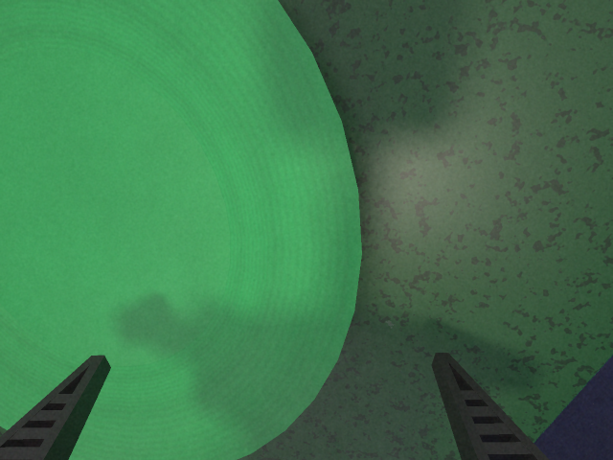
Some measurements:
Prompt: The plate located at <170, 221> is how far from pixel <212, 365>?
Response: Roughly 6 centimeters.

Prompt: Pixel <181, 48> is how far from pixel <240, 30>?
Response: Roughly 2 centimeters.

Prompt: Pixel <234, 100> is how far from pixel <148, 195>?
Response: Roughly 5 centimeters.

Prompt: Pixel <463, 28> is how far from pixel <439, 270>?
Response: Roughly 7 centimeters.

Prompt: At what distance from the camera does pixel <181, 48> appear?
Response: Roughly 11 centimeters.

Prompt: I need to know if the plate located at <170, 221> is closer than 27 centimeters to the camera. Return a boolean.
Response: True

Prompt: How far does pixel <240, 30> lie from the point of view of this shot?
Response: Roughly 10 centimeters.

